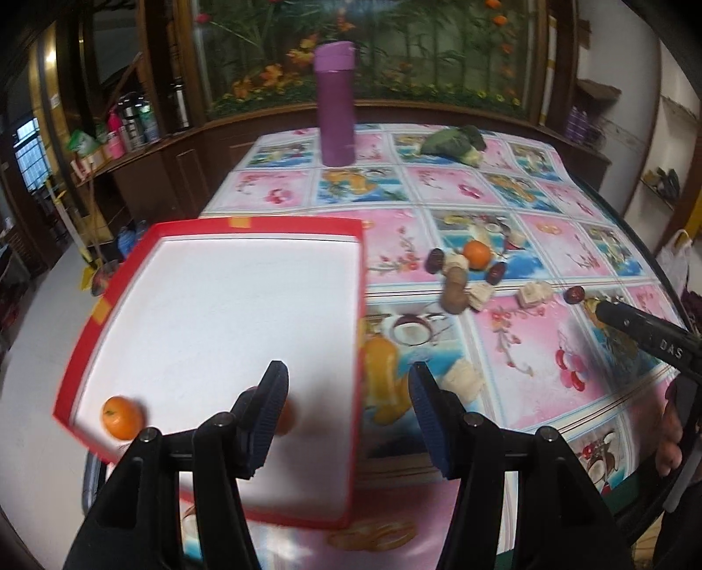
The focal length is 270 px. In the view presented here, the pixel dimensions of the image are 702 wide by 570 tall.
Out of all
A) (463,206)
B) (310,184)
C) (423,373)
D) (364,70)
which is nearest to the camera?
(423,373)

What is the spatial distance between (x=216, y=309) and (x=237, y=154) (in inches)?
51.53

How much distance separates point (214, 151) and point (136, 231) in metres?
0.663

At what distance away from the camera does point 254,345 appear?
0.197 meters

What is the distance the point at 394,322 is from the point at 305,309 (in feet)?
0.243

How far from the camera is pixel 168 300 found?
223mm

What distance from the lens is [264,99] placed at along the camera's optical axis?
1.012 meters

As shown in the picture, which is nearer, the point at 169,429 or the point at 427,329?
the point at 169,429

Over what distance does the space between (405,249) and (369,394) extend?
161mm

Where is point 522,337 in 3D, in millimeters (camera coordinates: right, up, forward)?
(152, -36, 199)

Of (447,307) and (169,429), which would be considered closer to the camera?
(169,429)

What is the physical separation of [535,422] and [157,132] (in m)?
1.770

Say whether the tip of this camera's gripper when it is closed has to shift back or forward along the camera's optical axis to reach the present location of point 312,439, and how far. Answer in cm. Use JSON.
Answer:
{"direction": "forward", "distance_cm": 2.3}

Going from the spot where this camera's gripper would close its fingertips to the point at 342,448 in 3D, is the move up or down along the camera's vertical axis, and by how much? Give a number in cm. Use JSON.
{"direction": "down", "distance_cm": 6.1}

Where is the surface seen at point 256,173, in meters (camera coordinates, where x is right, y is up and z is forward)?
(-0.159, 0.214, 0.416)

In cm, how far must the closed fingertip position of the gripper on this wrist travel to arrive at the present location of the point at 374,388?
6.2

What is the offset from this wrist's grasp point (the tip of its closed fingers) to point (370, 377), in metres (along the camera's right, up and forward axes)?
(0.016, -0.024, 0.057)

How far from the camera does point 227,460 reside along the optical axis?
0.191 ft

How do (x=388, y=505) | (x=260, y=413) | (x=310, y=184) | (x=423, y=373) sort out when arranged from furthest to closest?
(x=310, y=184)
(x=388, y=505)
(x=423, y=373)
(x=260, y=413)

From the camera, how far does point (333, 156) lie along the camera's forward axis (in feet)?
1.367

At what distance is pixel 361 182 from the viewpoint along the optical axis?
1.260ft

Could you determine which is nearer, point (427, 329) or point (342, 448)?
point (342, 448)

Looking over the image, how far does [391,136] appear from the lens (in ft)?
1.636

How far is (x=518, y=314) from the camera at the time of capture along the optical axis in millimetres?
216

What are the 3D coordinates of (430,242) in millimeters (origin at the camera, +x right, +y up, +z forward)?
(90, 59, 285)

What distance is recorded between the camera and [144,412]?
5.96 inches

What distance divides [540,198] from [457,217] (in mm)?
224
